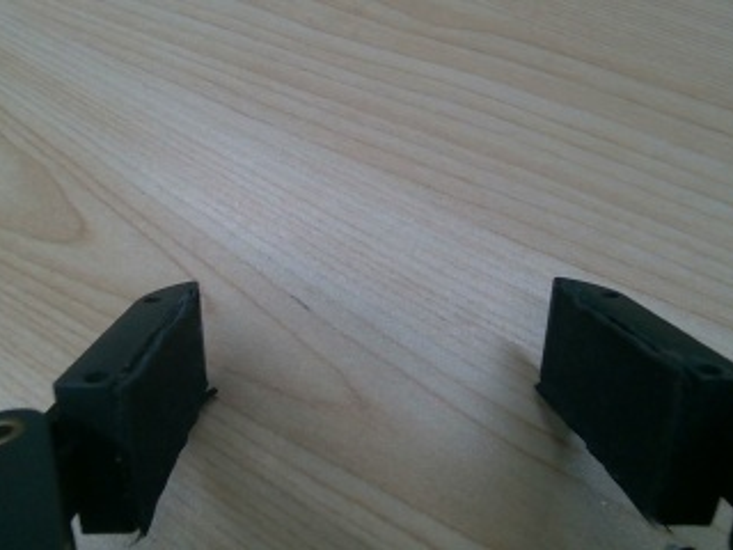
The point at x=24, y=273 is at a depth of 113 mm.
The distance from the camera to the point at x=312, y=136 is 140 mm.
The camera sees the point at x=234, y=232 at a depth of 122 mm.
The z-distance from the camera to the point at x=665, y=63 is 163 mm.
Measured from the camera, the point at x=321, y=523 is 91 mm away.
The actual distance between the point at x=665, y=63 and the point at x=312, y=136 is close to 116 mm.
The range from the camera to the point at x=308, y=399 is 103 mm.
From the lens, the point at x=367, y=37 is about 163 mm away.
